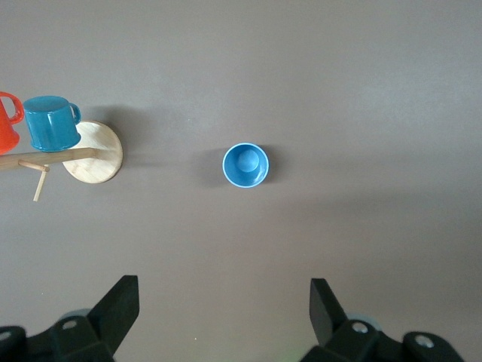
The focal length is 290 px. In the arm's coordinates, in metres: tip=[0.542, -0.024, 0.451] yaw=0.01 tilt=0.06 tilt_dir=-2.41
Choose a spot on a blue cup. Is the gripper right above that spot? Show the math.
Blue cup: pixel (50, 118)
Spot straight below the gripper: (247, 186)
Error right in the picture ≈ -0.300 m
Error up in the picture ≈ 0.132 m
Picture right, in the arm's axes = (cos(yaw), sin(yaw)) = (cos(0.01), sin(0.01)) = (1.000, 0.010)
Picture up, in the arm's axes = (-sin(yaw), cos(yaw)) = (-0.010, 1.000)
Move = error right * picture right + error up * picture up = -0.300 * (1.000, 0.010) + 0.132 * (-0.010, 1.000) = (-0.301, 0.129) m
Target = tip + move = (0.542, -0.024) + (-0.301, 0.129) = (0.241, 0.105) m
Length of the move = sqrt((-0.301)^2 + 0.129^2) = 0.327 m
Lined up (within 0.02 m)? 0.327 >= 0.02, so no
